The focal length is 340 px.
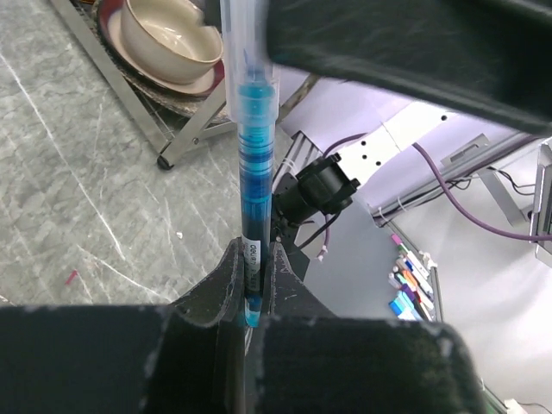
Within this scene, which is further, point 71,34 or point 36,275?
point 71,34

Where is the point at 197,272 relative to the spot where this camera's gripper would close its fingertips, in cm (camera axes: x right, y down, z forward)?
(-9.1, 6.1, 27.5)

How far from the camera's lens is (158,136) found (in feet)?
1.47

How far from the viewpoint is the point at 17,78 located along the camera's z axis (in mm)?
386

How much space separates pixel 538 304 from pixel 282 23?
4.296ft

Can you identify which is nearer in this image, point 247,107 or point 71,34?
point 247,107

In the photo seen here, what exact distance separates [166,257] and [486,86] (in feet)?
1.24

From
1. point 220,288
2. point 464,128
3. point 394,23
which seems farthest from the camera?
point 464,128

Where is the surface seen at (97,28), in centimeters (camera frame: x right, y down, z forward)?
(-24.0, -24.5, 45.1)

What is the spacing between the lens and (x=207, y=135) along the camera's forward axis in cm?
50.3

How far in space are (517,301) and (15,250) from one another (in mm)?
1270

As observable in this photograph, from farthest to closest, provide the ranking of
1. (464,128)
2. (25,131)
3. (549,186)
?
(464,128) > (549,186) > (25,131)

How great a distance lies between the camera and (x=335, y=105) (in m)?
0.77

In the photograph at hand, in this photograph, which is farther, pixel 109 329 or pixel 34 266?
pixel 34 266

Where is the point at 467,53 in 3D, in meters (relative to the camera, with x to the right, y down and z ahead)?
(0.045, -0.036, 0.077)

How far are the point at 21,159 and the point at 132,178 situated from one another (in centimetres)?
11.6

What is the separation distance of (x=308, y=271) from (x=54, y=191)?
1.258ft

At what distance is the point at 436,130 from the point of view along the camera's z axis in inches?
29.77

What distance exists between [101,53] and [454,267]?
1.06 meters

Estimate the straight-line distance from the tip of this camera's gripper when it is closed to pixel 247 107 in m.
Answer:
0.08

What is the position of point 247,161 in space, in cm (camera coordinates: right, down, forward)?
(-0.7, -1.3, 9.1)

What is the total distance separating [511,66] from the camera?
0.08m

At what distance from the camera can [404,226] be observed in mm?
1005

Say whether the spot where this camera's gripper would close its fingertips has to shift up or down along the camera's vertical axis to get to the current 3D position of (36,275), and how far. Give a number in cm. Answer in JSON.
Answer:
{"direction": "down", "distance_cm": 4.3}

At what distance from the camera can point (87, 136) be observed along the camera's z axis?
0.41m

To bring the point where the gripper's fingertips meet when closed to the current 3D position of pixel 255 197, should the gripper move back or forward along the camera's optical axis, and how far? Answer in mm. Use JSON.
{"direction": "back", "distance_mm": 50}

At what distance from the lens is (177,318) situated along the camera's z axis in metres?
0.04
